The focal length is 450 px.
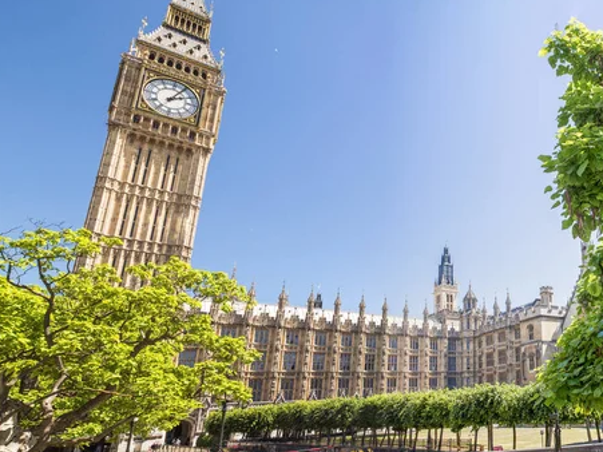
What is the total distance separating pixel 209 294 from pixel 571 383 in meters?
13.8

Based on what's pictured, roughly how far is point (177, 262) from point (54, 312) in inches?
183

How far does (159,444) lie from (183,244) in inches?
928

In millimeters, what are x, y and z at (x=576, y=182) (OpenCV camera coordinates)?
(4680, -730, 7659)

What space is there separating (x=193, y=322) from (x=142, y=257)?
1574 inches

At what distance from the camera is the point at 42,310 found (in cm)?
1610

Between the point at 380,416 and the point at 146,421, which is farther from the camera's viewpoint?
the point at 380,416

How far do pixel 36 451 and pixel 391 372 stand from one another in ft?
222

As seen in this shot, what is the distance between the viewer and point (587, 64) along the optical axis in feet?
35.1

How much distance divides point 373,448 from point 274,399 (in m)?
38.8

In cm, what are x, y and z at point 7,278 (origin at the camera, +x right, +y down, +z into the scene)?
(-925, 168, 1420)

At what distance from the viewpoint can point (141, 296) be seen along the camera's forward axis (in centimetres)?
1591

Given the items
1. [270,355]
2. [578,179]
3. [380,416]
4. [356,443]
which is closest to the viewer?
[578,179]

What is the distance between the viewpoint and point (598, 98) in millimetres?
9113

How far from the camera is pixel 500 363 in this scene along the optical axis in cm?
7192

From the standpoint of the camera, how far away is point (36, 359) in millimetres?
14700

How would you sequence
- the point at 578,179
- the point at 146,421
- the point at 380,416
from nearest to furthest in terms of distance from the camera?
the point at 578,179, the point at 146,421, the point at 380,416

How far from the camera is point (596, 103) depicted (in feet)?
29.5

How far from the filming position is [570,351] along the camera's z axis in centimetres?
845

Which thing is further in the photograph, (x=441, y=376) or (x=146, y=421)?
(x=441, y=376)

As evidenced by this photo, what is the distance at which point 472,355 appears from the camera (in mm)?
78117

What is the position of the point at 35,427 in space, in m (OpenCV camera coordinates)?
(-10.56, 8.00, 17.64)

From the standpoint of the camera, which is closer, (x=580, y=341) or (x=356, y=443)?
(x=580, y=341)
